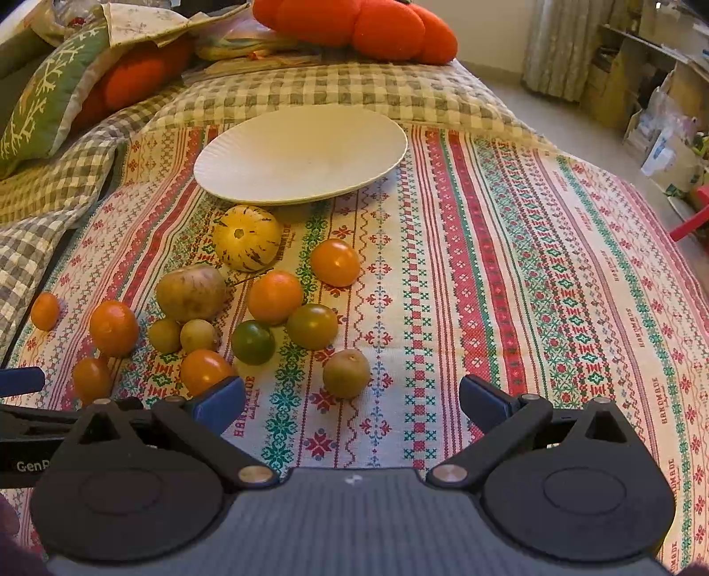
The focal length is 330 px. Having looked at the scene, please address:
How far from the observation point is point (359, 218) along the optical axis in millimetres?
280

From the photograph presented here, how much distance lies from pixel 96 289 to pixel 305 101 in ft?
1.07

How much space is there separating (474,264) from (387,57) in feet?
1.24

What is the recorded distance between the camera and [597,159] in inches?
43.89

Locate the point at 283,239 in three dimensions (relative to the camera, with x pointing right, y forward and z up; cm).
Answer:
(-5.8, 27.5, 5.3)

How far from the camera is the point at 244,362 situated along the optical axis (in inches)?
7.81

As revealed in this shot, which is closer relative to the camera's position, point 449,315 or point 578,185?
point 449,315

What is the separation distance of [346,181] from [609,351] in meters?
0.27

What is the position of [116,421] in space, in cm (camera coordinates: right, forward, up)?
(-6.1, 6.5, -3.1)

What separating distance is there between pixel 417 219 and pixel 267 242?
0.447 feet

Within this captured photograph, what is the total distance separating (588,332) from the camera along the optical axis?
214mm

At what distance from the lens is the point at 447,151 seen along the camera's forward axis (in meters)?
0.35

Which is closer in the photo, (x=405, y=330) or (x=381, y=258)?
(x=405, y=330)

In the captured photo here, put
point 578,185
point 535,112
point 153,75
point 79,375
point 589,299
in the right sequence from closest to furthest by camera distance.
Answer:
point 79,375, point 589,299, point 578,185, point 153,75, point 535,112

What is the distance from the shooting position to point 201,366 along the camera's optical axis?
0.590 ft

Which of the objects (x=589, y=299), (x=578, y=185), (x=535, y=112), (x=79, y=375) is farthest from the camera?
(x=535, y=112)

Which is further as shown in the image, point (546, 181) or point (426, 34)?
point (426, 34)

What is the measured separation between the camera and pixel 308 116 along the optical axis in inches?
13.73

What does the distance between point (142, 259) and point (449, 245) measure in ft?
0.94

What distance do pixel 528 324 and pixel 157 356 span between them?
27.6 centimetres

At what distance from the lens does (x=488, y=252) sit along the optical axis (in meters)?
0.26

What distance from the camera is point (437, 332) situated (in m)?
0.22

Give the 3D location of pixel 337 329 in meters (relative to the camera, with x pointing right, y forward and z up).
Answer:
(-0.009, 0.204, -0.018)
